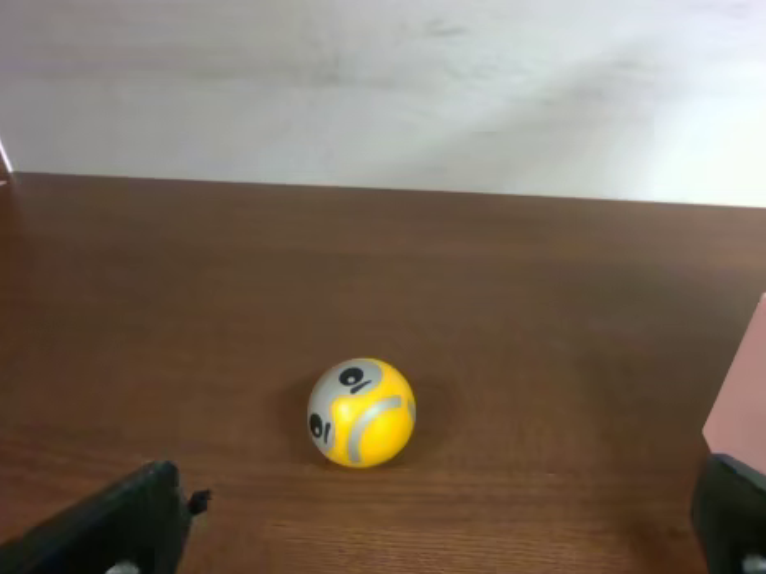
Give me the depth of the yellow ball. Report lengths in centimetres.
Answer: 27.4
Could you work out how far sideways the hand must move to line up with the yellow ball (centimetres)? Count right as positive.
Answer: -4.3
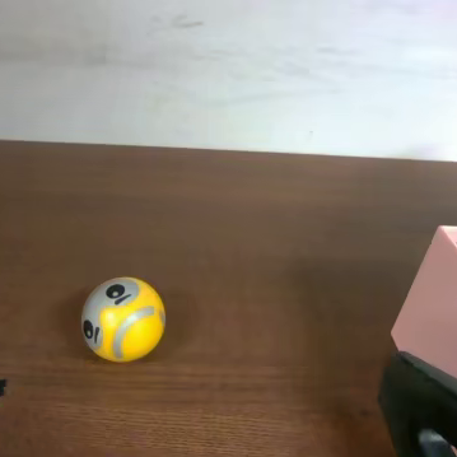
Give me the depth of the yellow toy. Report lengths in centimetres.
Answer: 27.4
Could you work out how far sideways the hand must move to line up with the yellow toy (centimetres)? Count right as positive.
Answer: -4.3
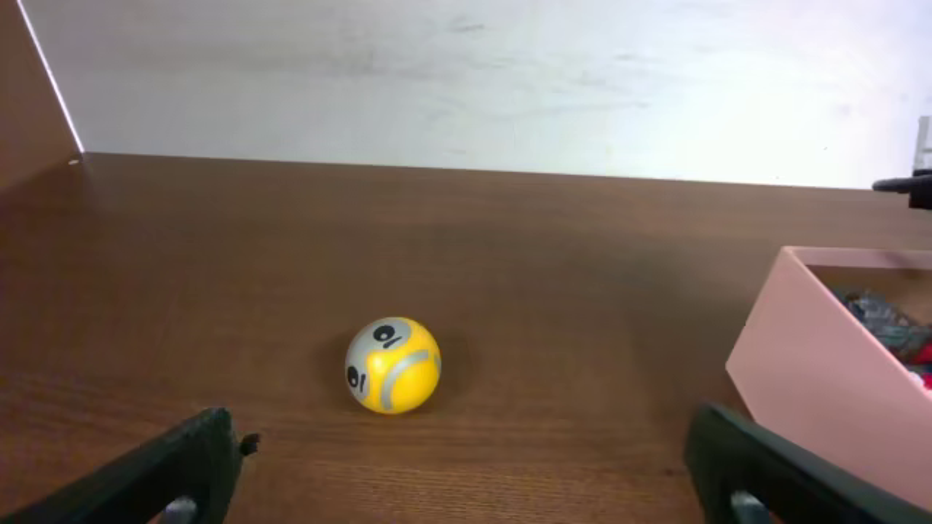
Give me the depth of the yellow ball. Report lengths in centimetres.
Answer: 27.4
Could you work out how far sideways the hand must move to line up with the box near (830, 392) (centimetres)? Use signs: + is right.
Answer: 16.6
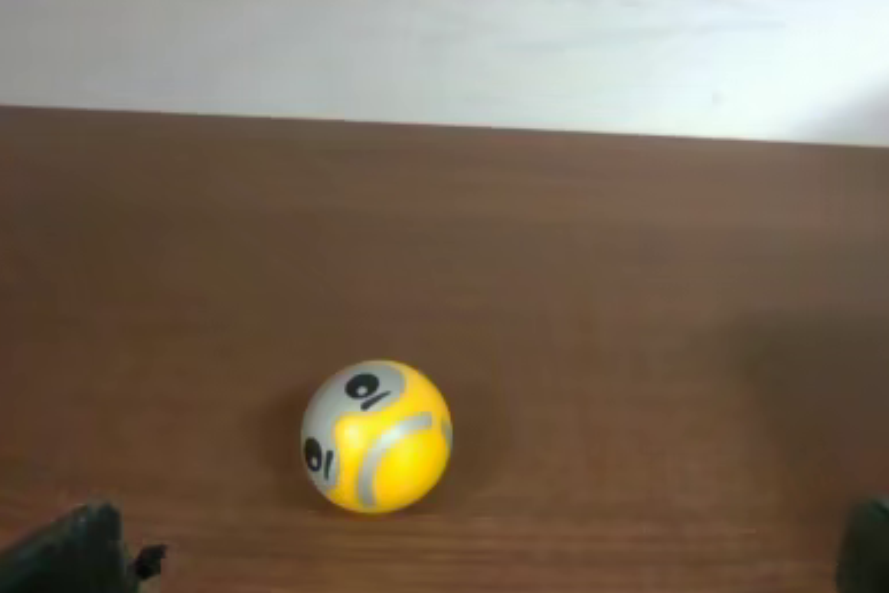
Give me the depth of the yellow toy. Report lengths in centimetres.
Answer: 26.8
Could you work out how far sideways the hand must move to line up with the yellow toy (centimetres)? Positive means right.
Answer: -4.2
